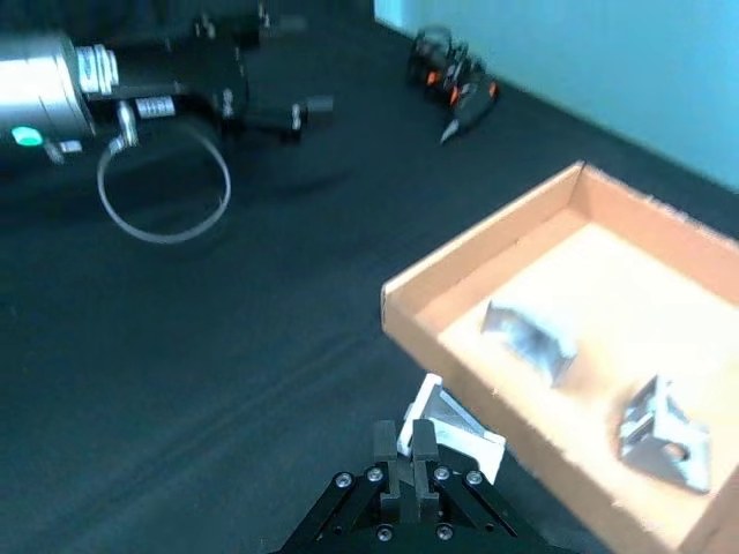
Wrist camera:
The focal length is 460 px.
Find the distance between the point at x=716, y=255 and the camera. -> 0.301 metres
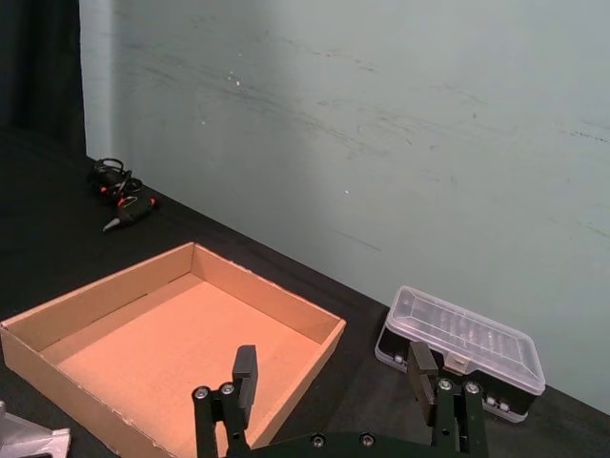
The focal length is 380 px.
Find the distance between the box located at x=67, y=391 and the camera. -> 0.249 metres
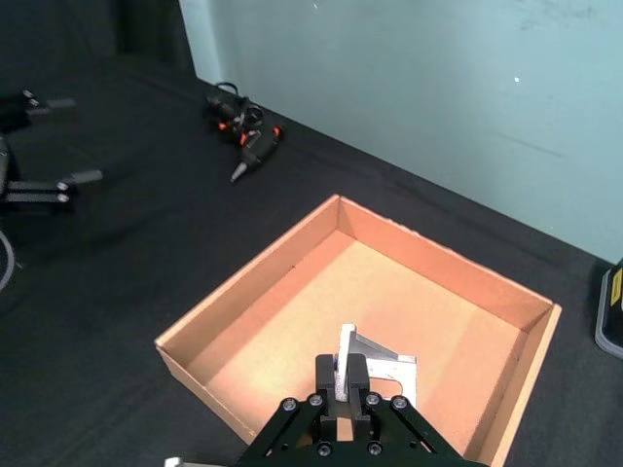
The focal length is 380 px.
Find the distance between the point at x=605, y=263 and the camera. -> 0.361 metres
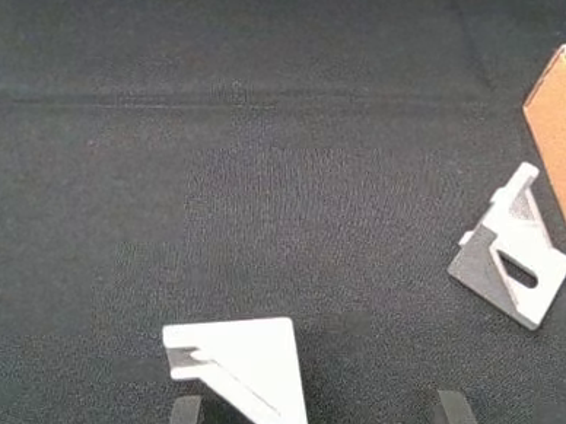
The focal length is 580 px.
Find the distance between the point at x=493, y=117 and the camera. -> 0.276 metres
